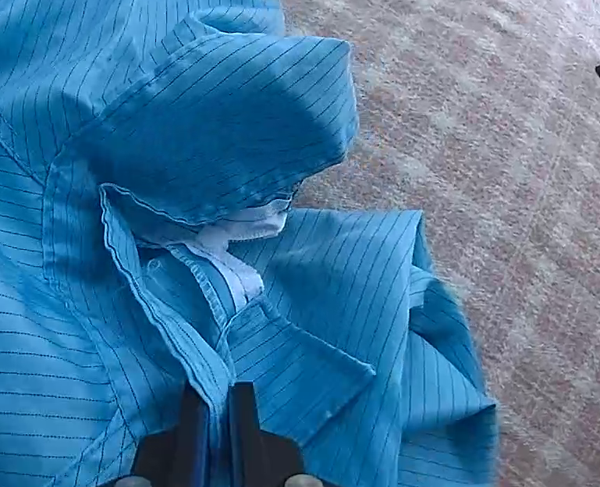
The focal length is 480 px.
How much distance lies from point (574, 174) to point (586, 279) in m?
0.06

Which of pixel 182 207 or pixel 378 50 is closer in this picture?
pixel 182 207

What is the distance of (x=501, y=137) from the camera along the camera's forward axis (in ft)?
0.81

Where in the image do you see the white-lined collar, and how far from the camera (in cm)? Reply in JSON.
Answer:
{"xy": [214, 242], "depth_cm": 17.4}

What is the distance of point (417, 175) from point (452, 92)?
0.206ft

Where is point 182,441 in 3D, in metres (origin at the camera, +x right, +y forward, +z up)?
(-0.024, 0.093, -0.042)

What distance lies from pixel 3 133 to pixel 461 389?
19.0 cm

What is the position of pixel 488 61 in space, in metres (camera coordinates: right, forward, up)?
(0.120, 0.267, 0.112)

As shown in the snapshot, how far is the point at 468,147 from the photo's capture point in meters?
0.24

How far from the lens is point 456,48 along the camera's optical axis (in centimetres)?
26.9

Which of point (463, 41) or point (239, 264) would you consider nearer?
point (239, 264)

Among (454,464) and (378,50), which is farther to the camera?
(378,50)

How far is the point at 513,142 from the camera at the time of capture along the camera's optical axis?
0.805ft

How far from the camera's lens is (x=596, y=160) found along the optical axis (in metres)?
0.24

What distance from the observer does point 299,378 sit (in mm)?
158

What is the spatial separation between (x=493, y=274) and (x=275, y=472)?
165 mm

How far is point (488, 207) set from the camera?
230 mm

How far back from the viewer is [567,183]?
238 mm
